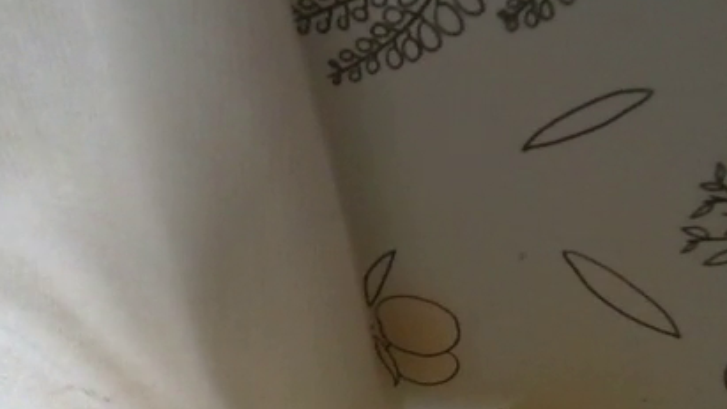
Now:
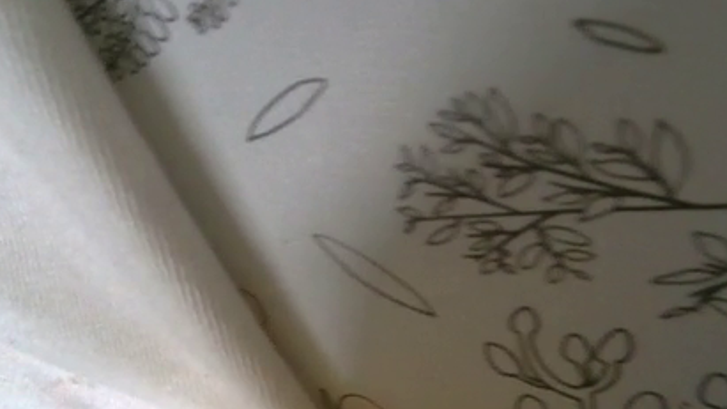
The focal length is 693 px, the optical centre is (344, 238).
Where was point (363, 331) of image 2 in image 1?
[582, 352]
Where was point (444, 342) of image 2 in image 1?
[679, 363]
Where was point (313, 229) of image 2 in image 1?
[566, 245]
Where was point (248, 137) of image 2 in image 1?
[525, 146]
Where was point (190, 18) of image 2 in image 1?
[501, 13]
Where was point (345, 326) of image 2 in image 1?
[562, 346]
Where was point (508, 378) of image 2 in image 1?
out of view
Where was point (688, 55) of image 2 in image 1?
out of view
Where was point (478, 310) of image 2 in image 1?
out of view
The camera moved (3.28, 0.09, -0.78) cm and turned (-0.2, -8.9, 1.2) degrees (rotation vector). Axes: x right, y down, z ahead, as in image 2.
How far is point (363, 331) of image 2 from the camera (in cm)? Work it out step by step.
In image 1: (582, 352)
Lens distortion: small
Corrected for the turn = (582, 352) rotated by (0.2, 8.9, -1.2) degrees = (713, 351)
Shift in x = 713 - 363 = 350 px
Pixels from centre = 713 - 344 = 369 px
Depth = (focal length * move right - pixels from centre * move ahead) / shift = (693 * 3.28 - 369 * (-0.78)) / 350 = (2273.04 - (-287.82)) / 350 = 2560.86 / 350 = 7.3 cm
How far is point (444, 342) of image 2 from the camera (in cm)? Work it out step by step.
In image 1: (679, 363)
Lens distortion: small
Corrected for the turn = (679, 363) rotated by (0.2, 8.9, -1.2) degrees = (826, 363)
Shift in x = 826 - 444 = 382 px
Pixels from centre = 826 - 344 = 482 px
Depth = (focal length * move right - pixels from centre * move ahead) / shift = (693 * 3.28 - 482 * (-0.78)) / 382 = (2273.04 - (-375.96)) / 382 = 2649 / 382 = 6.9 cm
